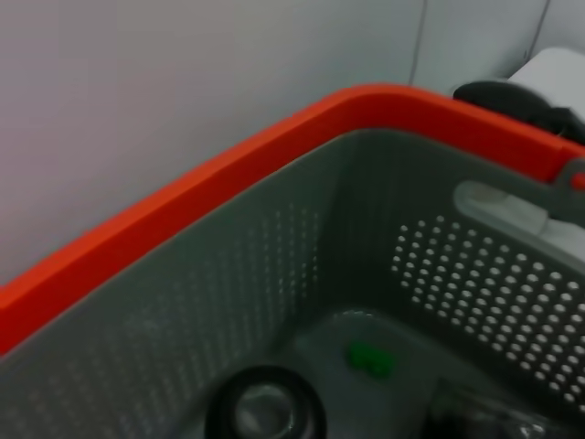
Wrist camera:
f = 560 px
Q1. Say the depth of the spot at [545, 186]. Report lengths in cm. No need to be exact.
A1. 29 cm.

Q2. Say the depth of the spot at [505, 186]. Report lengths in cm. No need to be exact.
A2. 30 cm.

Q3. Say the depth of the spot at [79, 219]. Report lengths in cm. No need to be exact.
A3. 28 cm.

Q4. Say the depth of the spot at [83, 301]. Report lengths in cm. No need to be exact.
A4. 24 cm.

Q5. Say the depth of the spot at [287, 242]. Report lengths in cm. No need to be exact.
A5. 34 cm.

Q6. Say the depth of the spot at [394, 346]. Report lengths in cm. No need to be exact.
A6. 41 cm.

